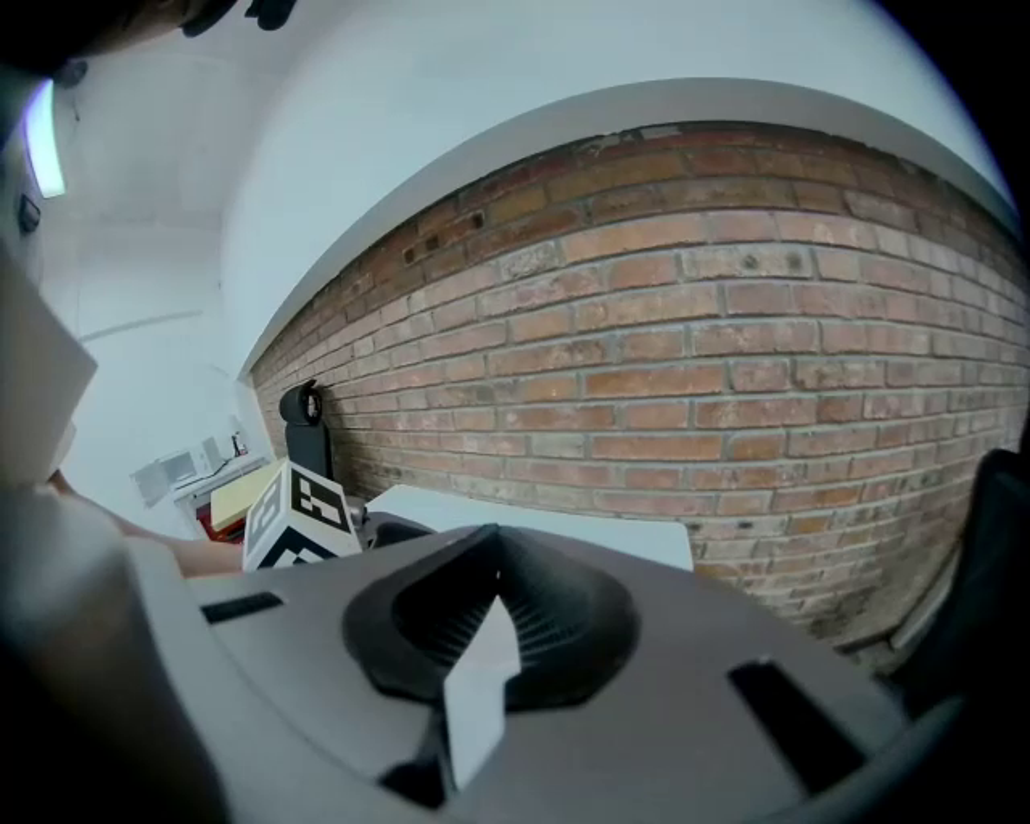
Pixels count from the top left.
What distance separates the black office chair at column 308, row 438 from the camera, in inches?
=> 28.4
